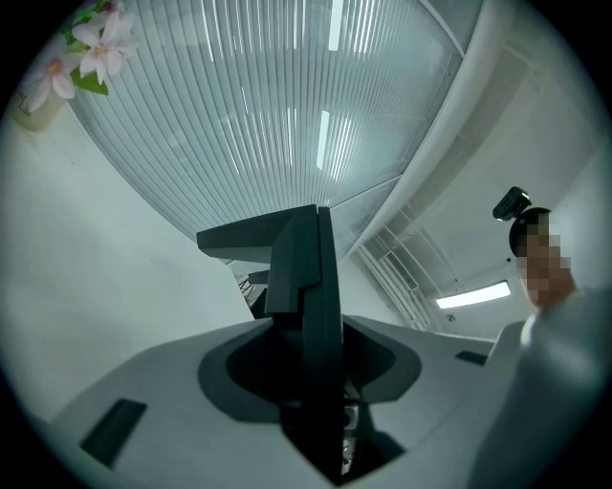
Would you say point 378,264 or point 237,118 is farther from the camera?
point 378,264

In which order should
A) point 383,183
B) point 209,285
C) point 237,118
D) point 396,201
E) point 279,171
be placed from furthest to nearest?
point 396,201 > point 383,183 > point 279,171 > point 209,285 > point 237,118

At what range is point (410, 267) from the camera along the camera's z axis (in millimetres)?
2533

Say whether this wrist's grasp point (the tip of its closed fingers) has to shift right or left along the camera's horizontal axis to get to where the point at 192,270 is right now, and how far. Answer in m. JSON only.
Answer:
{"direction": "left", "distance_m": 0.349}

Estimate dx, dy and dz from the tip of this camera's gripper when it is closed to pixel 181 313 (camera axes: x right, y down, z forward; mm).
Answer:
(-264, 86, 113)

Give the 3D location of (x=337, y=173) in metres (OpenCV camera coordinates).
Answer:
(0.151, -0.364, 0.677)

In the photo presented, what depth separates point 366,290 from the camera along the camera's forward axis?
2805 millimetres

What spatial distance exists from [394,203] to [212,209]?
204.6 centimetres

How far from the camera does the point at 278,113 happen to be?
311 mm

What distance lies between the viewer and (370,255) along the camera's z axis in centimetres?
273.3

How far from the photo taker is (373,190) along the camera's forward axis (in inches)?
42.26

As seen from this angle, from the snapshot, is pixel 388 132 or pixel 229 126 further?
pixel 388 132

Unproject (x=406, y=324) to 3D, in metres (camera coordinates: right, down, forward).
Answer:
(2.152, 1.712, 2.532)

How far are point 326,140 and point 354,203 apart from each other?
683 mm

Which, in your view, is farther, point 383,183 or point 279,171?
point 383,183

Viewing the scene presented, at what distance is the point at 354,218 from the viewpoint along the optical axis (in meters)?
1.362

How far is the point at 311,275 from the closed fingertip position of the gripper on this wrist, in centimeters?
3.6

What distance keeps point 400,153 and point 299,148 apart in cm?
87.4

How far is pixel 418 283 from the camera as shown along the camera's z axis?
8.126 feet

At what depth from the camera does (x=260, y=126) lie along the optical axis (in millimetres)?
320

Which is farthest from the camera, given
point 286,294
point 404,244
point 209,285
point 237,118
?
point 404,244

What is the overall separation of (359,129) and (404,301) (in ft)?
9.612

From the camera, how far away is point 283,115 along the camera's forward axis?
12.68 inches

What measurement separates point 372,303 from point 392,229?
156.6 cm

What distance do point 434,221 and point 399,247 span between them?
931 mm

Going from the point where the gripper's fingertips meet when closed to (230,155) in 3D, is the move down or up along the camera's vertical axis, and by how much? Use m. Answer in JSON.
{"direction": "up", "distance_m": 0.310}

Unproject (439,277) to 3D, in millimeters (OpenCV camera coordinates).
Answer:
(2410, 589, 2063)
